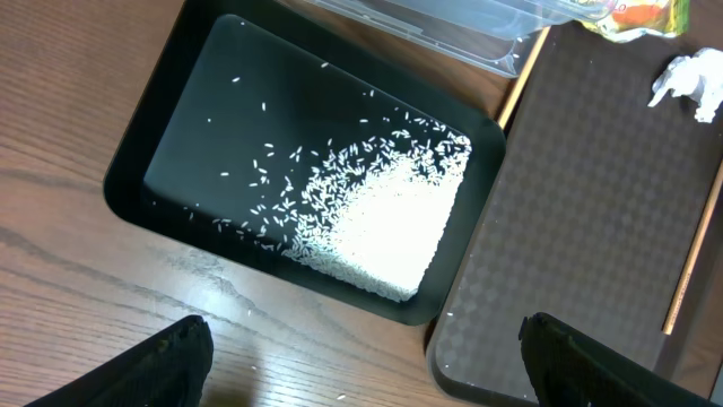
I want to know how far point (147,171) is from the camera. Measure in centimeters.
29.0cm
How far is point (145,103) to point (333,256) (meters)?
0.192m
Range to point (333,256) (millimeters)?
326mm
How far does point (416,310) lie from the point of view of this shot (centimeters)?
34.2cm
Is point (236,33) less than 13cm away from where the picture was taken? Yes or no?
no
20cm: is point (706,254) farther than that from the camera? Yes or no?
yes
